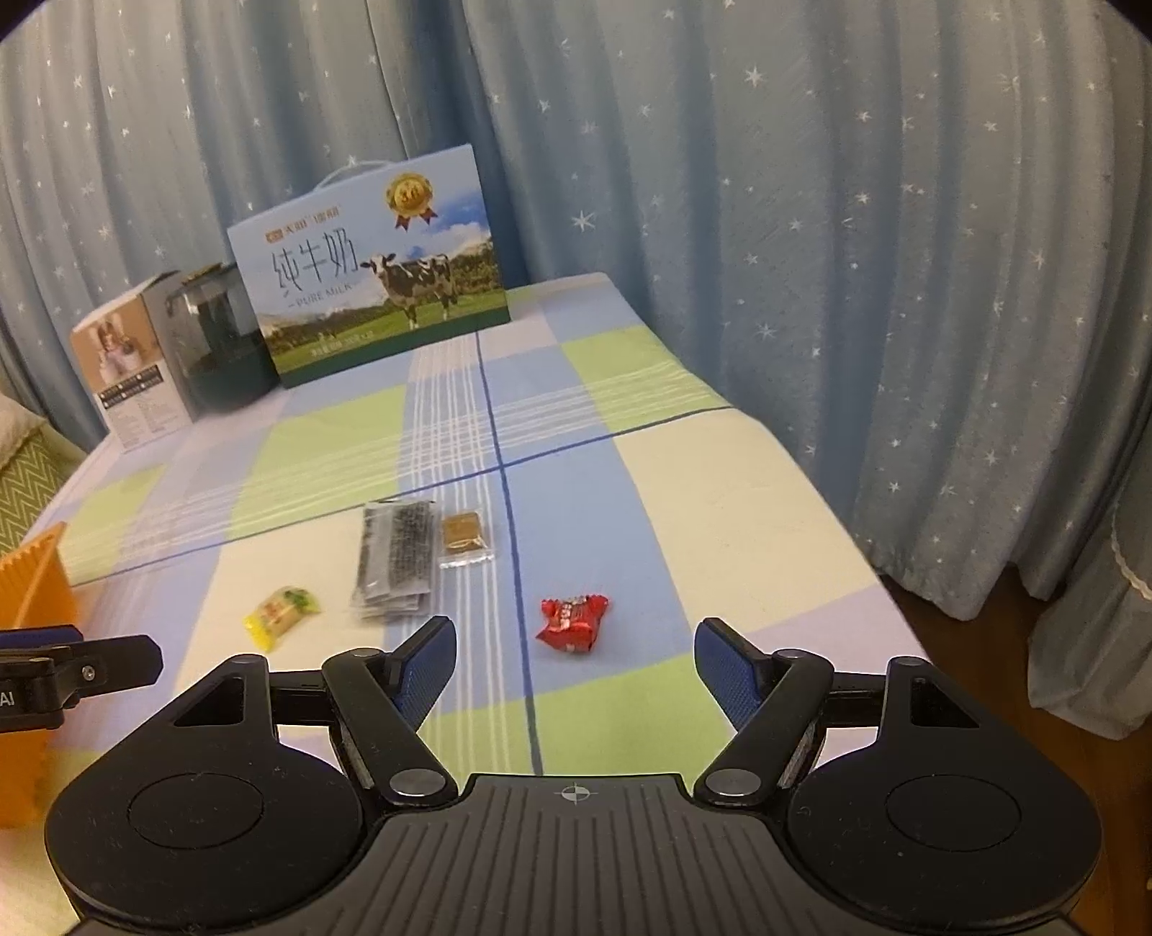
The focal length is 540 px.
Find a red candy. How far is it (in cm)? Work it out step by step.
Location: (571, 621)
Opposite edges: (545, 619), (601, 625)
Apparent size = sqrt((601 - 545)^2 + (625 - 619)^2) = 56 px
Actual size: about 2.5 cm
Distance from the camera = focal length * actual size / apparent size = 540 * 2.5 / 56 = 24.1 cm
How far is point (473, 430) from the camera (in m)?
0.395
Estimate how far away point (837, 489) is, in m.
0.962
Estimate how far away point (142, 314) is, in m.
0.448
